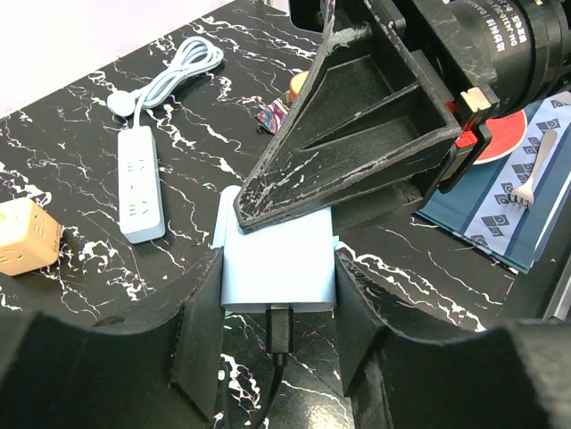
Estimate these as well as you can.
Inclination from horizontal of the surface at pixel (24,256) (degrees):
89 degrees
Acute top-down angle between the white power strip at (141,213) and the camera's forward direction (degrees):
15 degrees
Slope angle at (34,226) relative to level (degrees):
85 degrees
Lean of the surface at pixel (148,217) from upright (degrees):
89 degrees
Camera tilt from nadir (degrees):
36 degrees
